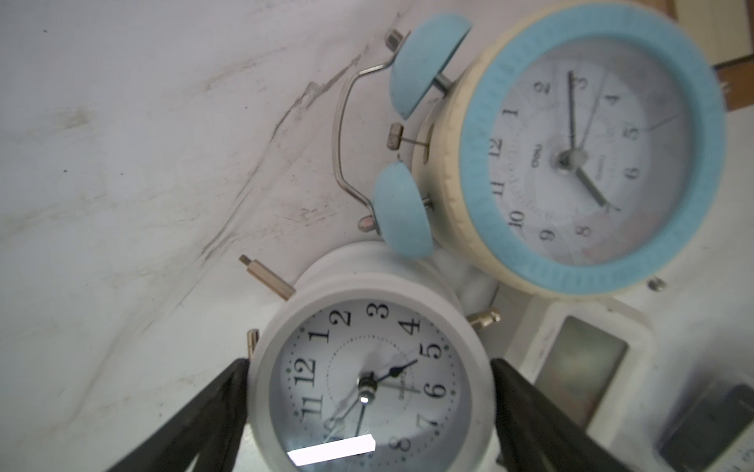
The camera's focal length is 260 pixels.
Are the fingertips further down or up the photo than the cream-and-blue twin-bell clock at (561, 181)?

Down

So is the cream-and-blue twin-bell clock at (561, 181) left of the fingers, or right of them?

Right

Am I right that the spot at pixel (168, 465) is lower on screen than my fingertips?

Yes

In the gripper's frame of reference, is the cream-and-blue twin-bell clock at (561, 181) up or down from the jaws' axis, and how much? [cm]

Up: 6.2 cm

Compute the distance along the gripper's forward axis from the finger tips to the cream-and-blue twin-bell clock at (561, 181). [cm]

2.0 cm

